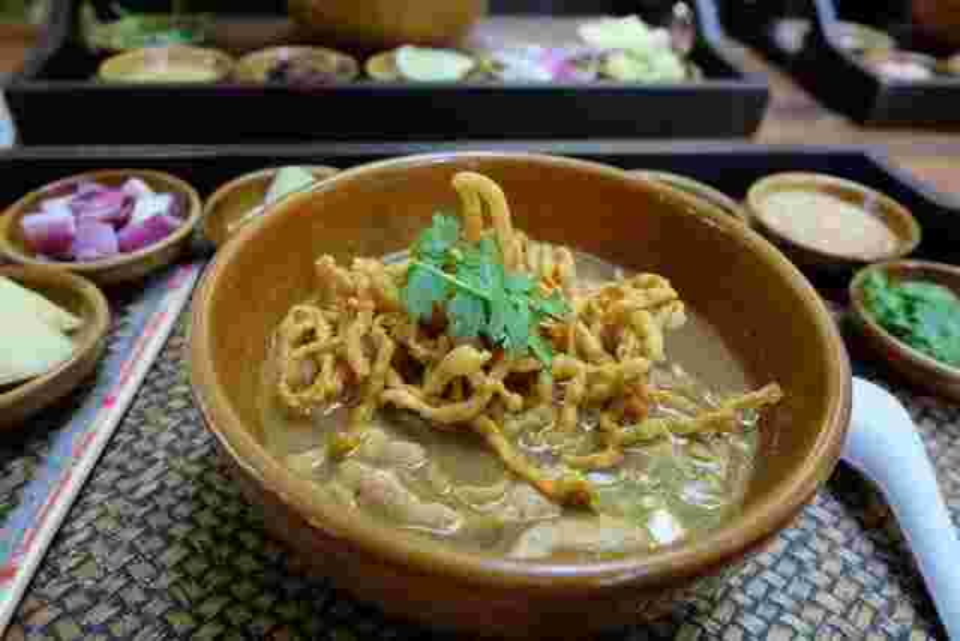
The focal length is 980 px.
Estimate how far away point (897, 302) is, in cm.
34.0
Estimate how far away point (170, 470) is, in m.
0.275
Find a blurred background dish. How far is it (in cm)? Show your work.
Position in the image: (167, 65)
Opposite edges: (99, 68), (233, 63)
Size in pixels = sqrt((233 - 99)^2 + (68 - 63)^2) = 134 px
True size: about 6.3 cm
Depth = focal length * true size / size in pixels = 980 * 6.3 / 134 = 46.1 cm
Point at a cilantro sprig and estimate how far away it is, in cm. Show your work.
Position in the image: (477, 291)
Opposite edges: (411, 248), (552, 349)
Size in pixels = sqrt((552 - 411)^2 + (349 - 248)^2) = 173 px
True size: about 4.5 cm
Depth = focal length * true size / size in pixels = 980 * 4.5 / 173 = 25.5 cm
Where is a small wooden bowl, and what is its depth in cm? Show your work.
Position in the image: (842, 192)
Opposite edges: (747, 203), (920, 236)
Size in pixels = sqrt((920 - 747)^2 + (236 - 203)^2) = 176 px
True size: about 6.9 cm
Depth = focal length * true size / size in pixels = 980 * 6.9 / 176 = 38.4 cm
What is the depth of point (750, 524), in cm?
21.0
